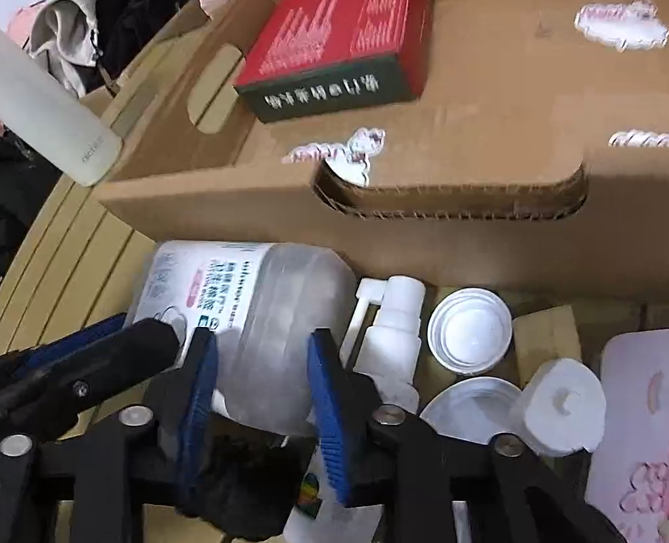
Does the spot at pixel (233, 405) lie beyond 9 cm of the camera? Yes or no?
yes
I'd like to know how much farther the white spray bottle at (390, 333) is than the spot at pixel (592, 381) from where the camera is. Answer in a sentence.
The gap is 3.4 cm.
Give the depth of the spot at pixel (304, 58) relative to the camera. Tell me briefly.
Looks like 19.0 cm.
Between the spot at pixel (304, 58) and the white spray bottle at (390, 333), how far is it? Tell me briefly.
About 14.7 cm apart.
whether the spot at pixel (408, 146) is farther from the viewer than the spot at pixel (288, 390)
Yes or no?
yes
